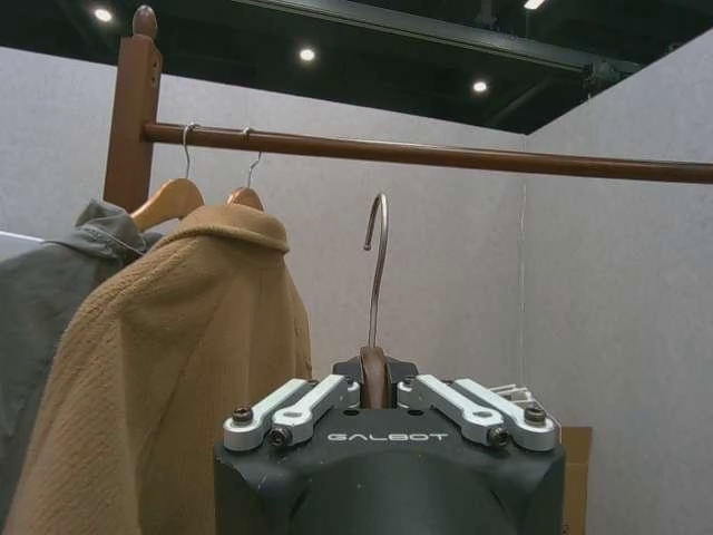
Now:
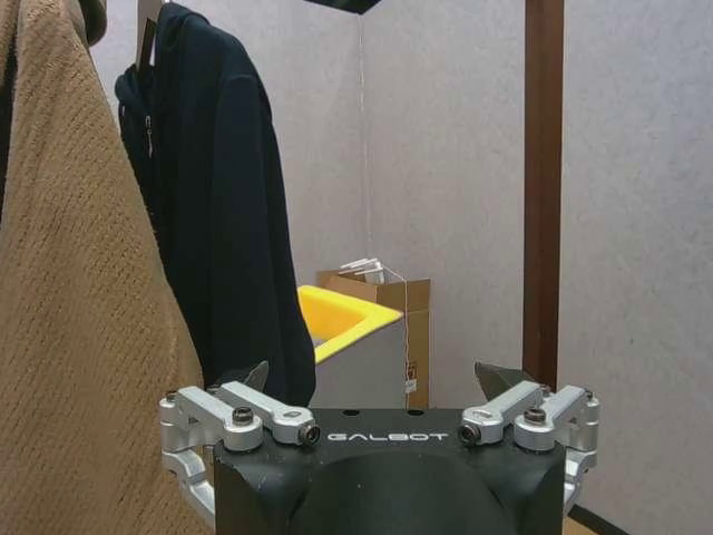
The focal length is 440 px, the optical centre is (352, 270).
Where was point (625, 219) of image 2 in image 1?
out of view
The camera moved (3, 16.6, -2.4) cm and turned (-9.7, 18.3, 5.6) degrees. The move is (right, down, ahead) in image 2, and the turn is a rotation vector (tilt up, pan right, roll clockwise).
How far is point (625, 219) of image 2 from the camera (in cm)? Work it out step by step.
Match in image 1: out of view, so can't triangulate
Estimated depth ≈ 110.7 cm
